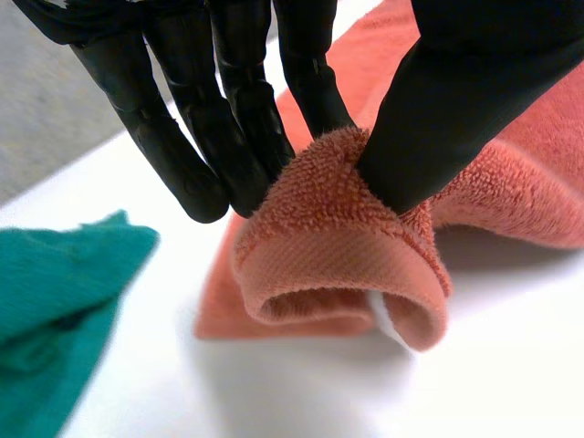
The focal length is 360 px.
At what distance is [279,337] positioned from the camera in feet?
0.688

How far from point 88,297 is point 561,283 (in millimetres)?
303

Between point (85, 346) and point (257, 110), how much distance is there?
0.222 metres

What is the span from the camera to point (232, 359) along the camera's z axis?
212mm

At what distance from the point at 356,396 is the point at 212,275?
139 millimetres

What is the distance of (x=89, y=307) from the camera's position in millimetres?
272

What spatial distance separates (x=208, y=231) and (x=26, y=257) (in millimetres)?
133

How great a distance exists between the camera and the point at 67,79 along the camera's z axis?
0.543 m

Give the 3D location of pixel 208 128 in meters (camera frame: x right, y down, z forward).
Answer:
(-0.028, -0.032, 0.120)

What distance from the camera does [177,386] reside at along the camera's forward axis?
8.42 inches

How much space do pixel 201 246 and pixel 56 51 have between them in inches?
17.38

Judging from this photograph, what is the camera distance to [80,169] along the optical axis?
549 mm

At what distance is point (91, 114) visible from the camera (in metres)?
0.581

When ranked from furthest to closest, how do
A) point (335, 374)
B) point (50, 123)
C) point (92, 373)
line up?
point (50, 123) → point (92, 373) → point (335, 374)

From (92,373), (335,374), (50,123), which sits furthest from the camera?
(50,123)

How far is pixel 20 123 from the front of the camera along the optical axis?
0.531 metres

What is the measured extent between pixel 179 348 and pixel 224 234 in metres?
0.101

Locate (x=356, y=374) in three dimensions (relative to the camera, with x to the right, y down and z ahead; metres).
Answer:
(0.031, 0.076, 0.177)

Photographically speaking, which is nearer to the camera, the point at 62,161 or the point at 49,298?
the point at 49,298

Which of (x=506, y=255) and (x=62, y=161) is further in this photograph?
(x=62, y=161)

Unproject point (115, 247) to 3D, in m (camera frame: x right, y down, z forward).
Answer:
(-0.157, 0.023, 0.315)

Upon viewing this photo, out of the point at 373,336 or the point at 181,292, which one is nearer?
the point at 373,336

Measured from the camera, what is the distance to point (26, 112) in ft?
1.740
